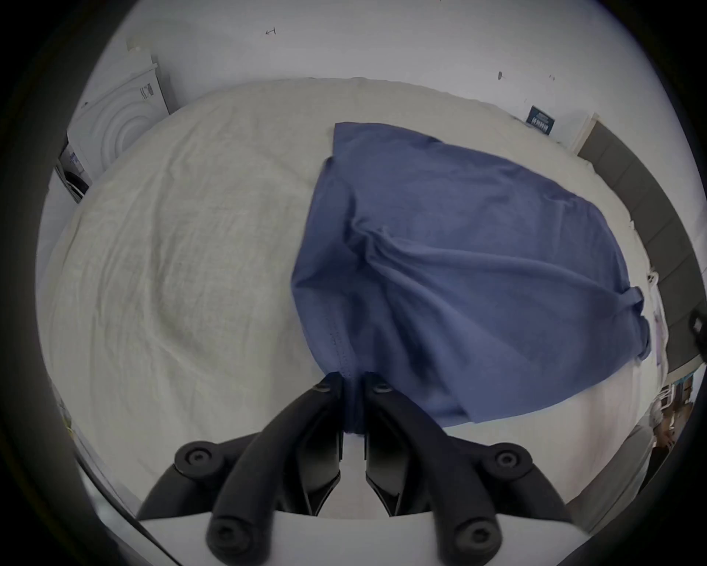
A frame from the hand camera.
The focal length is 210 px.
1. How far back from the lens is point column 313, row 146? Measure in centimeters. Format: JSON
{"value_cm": 21}
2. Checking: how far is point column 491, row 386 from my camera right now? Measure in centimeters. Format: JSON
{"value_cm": 11}
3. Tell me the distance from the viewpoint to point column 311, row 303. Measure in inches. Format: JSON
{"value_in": 5}
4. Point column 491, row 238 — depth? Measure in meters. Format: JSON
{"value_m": 0.16}
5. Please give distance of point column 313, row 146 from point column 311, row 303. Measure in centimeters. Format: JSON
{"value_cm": 20}
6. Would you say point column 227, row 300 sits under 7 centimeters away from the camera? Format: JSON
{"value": false}
